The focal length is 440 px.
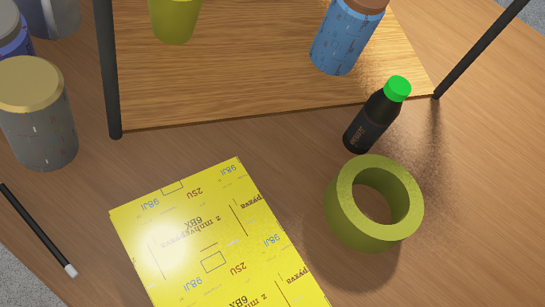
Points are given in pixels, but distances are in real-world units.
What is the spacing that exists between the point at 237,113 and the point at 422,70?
33.1 cm

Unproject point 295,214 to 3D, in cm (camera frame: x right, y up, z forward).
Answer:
(2.8, -7.5, 54.2)

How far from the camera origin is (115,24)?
0.612 meters

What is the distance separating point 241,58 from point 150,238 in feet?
0.965

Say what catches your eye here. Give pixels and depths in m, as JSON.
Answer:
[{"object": "jar", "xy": [349, 23], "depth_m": 0.573}, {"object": "book", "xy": [224, 269], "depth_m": 0.471}, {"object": "pencil", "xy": [37, 229], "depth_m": 0.456}]

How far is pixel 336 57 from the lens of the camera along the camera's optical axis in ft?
2.047

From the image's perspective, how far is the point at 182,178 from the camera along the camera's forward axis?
530 millimetres

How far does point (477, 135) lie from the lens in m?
0.688

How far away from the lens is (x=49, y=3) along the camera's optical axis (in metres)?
0.509

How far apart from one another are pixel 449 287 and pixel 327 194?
0.624ft

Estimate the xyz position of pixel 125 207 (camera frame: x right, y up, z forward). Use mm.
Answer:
(-158, -58, 479)

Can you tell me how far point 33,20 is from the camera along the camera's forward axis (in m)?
0.554

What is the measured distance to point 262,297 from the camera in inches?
18.35

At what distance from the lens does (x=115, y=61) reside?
42.3 cm
